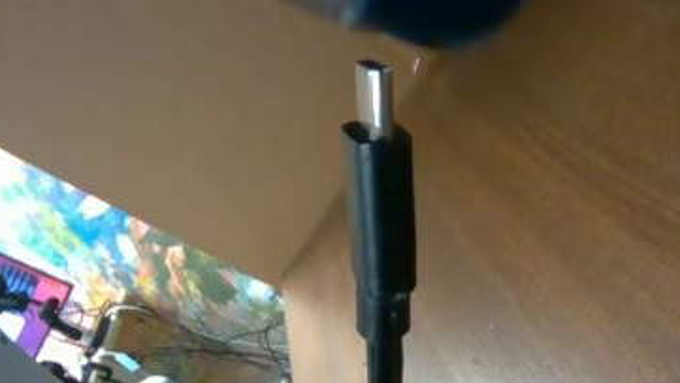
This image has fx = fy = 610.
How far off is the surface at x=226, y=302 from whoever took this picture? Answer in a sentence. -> The camera is 2.523 metres from the surface at x=226, y=302.
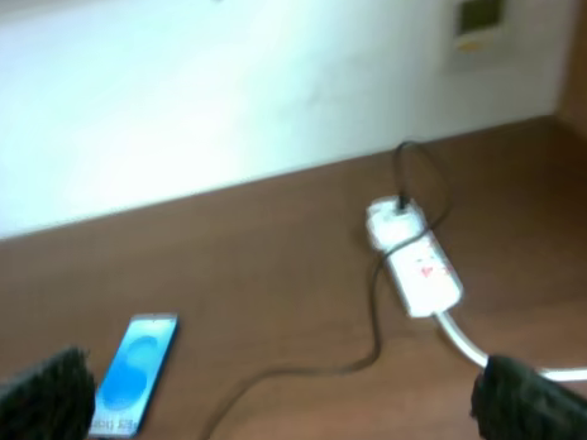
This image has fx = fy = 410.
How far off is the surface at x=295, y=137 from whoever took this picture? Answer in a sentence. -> The camera is 0.777 metres from the surface at x=295, y=137.
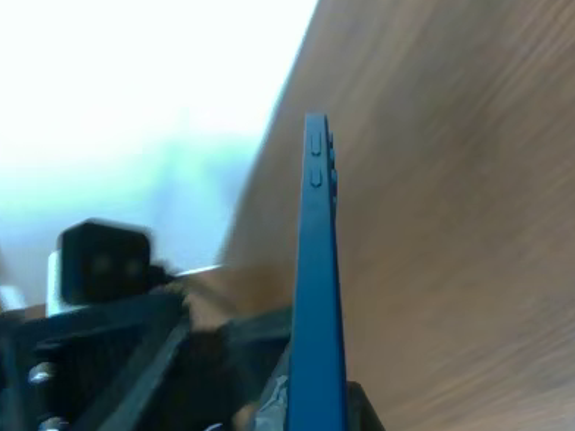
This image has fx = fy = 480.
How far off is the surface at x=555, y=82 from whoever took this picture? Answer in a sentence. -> The camera is 0.276 metres from the surface at x=555, y=82.
